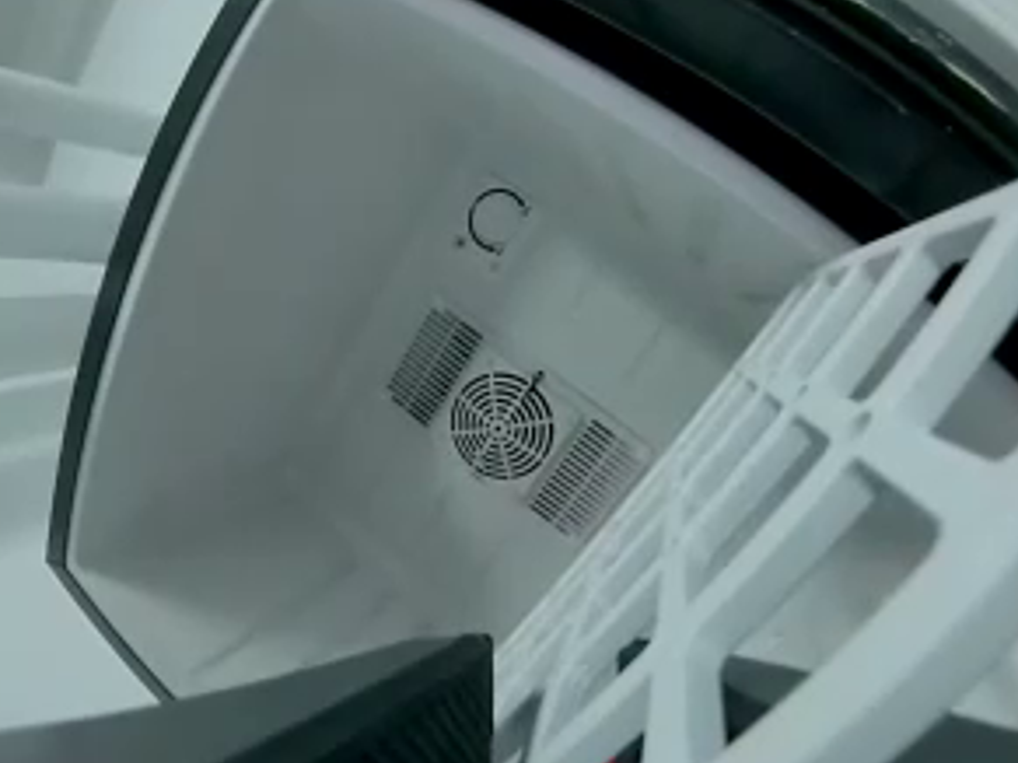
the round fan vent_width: 7.9 centimeters
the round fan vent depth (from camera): 39.1 centimeters
